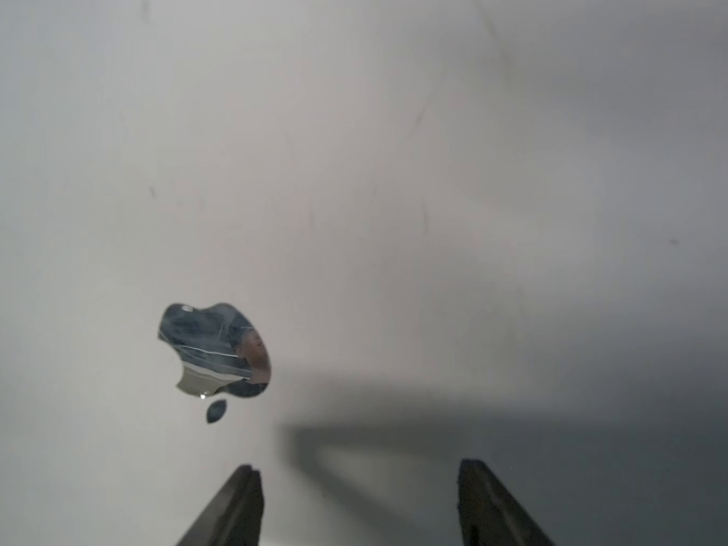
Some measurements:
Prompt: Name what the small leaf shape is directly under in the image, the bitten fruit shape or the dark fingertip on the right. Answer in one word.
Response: Fruit

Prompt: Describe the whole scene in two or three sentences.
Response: A smooth, pale grey surface with a few faint marks fills the view. A mirror-like apple logo appears upside down on the left, reflecting its surroundings. Two dark gripper fingertips reach in from the bottom, and a soft shadow falls across the lower right.

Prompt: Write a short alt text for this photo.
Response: A close view of a smooth grey surface with a shiny apple-shaped logo, and two dark gripper fingertips at the bottom edge.

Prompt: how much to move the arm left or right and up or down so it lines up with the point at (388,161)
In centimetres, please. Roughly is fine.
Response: Translate 1 centimeter right and 7 centimeters up.

